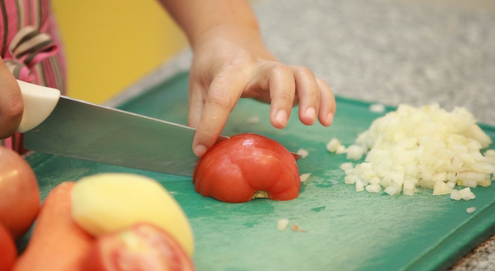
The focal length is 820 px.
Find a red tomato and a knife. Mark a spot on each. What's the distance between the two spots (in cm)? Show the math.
Red tomato: pixel (248, 170), depth ~ 55.6 cm
Knife: pixel (104, 134), depth ~ 59.1 cm
Difference in the image plane ~ 10.6 cm
Depth difference = 59.1 - 55.6 = 3.5 cm
Total distance = sqrt(difference in the image plane**2 + depth difference**2) = sqrt(10.6**2 + 3.5**2) = 11.2 cm
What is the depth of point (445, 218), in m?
0.55
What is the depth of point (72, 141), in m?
0.59
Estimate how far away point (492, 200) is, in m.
0.56
